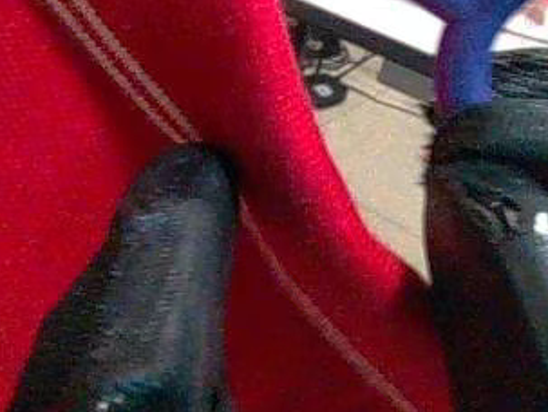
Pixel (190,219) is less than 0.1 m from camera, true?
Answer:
yes
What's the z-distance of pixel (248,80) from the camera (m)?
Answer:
about 0.085 m
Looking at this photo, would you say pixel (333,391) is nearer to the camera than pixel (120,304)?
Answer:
no
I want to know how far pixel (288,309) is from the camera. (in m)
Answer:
about 0.112 m
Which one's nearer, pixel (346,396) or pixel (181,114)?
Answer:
pixel (181,114)
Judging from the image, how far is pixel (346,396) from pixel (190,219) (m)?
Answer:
about 0.053 m
